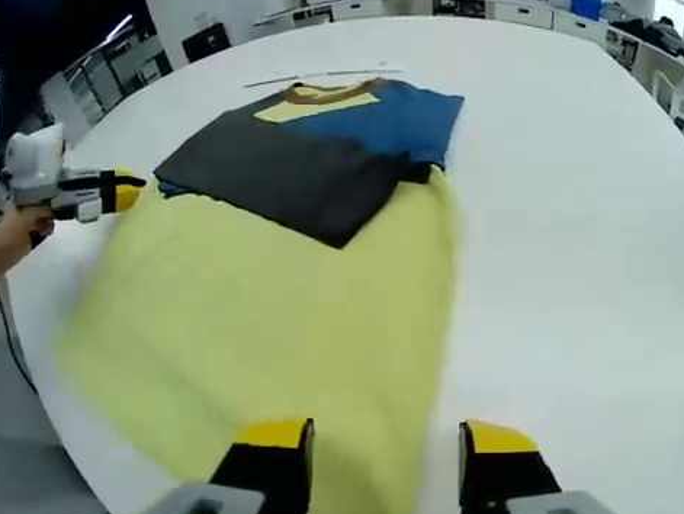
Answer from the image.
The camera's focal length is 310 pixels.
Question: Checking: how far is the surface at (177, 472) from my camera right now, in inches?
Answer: 4.9 inches

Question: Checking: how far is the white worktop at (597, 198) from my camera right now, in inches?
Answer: 6.8 inches

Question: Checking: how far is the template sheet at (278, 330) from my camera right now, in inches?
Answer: 6.5 inches

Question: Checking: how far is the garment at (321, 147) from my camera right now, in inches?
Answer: 10.5 inches

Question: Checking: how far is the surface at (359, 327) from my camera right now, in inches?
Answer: 6.1 inches

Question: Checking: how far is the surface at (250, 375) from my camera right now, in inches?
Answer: 6.0 inches

